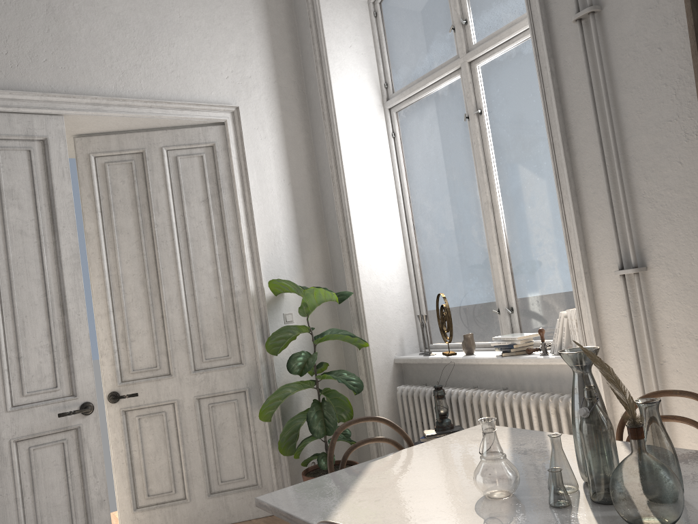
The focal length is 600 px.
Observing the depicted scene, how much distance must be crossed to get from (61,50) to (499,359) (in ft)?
11.0

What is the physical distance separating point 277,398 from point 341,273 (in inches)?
42.3

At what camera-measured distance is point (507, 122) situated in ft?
12.4

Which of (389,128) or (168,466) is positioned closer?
(168,466)

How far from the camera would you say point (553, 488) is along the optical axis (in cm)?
161

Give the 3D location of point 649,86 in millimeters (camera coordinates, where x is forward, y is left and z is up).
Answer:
(2511, -1250, 751)

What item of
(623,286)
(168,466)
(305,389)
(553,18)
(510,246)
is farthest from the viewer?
(305,389)

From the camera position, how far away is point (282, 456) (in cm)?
426

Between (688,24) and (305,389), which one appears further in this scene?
(305,389)

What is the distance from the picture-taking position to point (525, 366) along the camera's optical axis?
3.54 m

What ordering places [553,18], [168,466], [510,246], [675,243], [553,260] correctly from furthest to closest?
[168,466] > [510,246] > [553,260] > [553,18] > [675,243]

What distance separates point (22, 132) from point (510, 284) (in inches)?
125

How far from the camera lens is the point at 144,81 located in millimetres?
4096

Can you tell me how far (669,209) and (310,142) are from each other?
9.47 feet

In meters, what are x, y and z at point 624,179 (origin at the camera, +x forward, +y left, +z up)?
(2.64, -1.20, 0.38)

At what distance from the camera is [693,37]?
2256 mm

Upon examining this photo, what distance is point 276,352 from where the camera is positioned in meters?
4.23

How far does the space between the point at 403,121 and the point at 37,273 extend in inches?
108

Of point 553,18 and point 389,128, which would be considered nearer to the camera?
point 553,18

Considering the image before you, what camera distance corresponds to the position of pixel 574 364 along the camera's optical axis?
1.74 metres

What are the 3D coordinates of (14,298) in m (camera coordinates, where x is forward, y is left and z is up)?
(3.54, 1.96, -0.18)

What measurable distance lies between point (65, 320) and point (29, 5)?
1.97 m

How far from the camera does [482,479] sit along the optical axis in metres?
1.71
